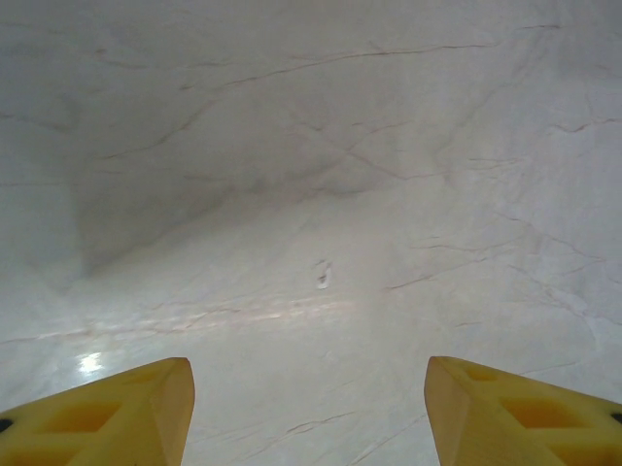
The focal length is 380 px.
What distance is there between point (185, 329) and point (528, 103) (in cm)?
18.5

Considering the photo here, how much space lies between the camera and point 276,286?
0.499ft

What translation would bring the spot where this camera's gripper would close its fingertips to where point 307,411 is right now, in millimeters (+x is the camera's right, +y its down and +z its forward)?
(0, 45, 79)

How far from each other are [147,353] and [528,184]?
0.631 feet

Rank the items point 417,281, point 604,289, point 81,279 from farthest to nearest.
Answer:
point 604,289
point 417,281
point 81,279

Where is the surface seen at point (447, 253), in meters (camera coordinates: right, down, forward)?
(0.068, 0.009, 0.182)

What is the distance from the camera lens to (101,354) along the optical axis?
0.132 metres

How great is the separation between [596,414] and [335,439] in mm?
142

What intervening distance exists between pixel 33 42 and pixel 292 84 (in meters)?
0.078

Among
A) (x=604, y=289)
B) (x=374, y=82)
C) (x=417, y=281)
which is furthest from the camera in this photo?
(x=604, y=289)

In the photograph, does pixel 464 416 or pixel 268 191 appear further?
pixel 268 191

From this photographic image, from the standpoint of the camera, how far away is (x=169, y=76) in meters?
0.121

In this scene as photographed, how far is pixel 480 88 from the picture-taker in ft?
0.551

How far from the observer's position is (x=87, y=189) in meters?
0.119

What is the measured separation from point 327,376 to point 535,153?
0.149 m

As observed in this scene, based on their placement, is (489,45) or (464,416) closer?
(464,416)

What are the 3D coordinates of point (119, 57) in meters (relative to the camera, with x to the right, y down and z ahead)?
(-0.057, -0.054, 0.115)

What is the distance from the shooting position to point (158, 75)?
0.393 feet

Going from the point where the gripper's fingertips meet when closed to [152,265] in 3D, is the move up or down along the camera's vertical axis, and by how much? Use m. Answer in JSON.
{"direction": "up", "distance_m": 0.024}

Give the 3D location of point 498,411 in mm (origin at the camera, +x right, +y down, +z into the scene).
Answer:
(33, 30, 64)

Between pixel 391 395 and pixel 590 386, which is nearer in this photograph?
pixel 391 395

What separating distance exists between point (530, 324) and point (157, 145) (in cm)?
21.8

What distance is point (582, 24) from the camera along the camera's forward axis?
182 millimetres

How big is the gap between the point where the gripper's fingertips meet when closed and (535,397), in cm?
4.8

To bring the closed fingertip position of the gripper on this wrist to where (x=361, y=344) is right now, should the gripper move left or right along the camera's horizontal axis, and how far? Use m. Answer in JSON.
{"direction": "right", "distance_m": 0.025}

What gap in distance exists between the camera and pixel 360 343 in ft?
0.572

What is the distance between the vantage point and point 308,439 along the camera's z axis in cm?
17.6
